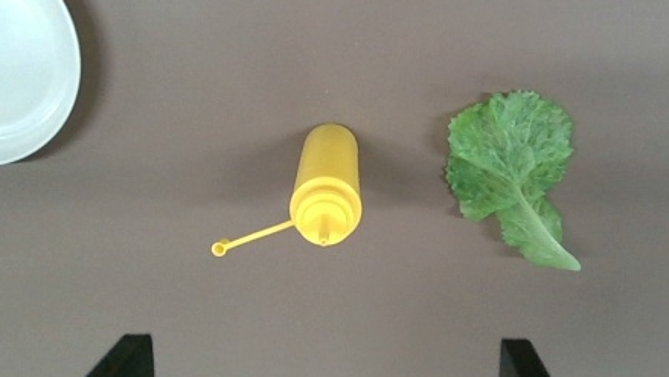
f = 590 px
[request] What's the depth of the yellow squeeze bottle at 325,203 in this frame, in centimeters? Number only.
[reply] 37.3
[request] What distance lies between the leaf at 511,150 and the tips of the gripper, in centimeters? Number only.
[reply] 36.8
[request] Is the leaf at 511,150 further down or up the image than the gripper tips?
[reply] Up.
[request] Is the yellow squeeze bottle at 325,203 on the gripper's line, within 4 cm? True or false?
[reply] True.
